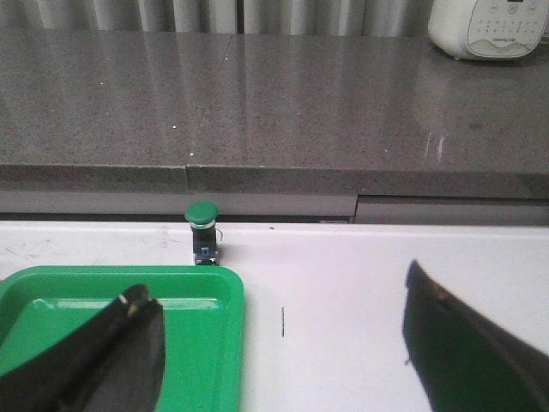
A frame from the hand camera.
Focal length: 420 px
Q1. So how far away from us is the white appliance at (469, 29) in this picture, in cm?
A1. 83.0 cm

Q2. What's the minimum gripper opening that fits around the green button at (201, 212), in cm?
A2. 3.6 cm

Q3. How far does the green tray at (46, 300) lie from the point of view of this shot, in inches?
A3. 18.5 in

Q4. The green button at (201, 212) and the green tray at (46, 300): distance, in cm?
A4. 19.3 cm

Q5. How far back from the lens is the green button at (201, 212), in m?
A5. 0.491 m

